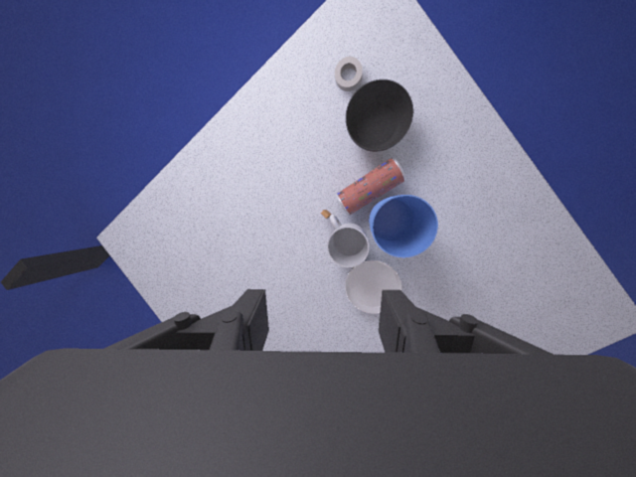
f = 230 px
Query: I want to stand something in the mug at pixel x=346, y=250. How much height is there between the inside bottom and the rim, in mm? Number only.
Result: 82
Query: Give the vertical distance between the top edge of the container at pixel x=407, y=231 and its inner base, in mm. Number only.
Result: 138
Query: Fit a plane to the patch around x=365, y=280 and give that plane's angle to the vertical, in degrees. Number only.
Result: 90
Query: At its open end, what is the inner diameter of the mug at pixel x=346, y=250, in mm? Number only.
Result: 75
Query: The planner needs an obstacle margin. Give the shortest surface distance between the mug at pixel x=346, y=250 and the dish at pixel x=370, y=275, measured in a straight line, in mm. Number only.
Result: 15
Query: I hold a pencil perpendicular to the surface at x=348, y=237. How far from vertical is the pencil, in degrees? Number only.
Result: 0
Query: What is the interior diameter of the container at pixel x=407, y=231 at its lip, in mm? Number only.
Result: 95
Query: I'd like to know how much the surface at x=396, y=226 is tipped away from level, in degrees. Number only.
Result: 0
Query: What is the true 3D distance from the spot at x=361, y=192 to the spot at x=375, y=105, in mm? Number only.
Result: 180
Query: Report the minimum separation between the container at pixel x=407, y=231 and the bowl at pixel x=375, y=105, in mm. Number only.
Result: 88
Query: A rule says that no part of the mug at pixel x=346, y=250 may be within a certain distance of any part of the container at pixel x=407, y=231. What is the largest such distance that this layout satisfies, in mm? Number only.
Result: 11
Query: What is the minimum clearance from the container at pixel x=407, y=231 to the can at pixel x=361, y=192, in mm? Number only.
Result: 9
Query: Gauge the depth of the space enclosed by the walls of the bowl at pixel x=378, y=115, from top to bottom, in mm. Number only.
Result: 55
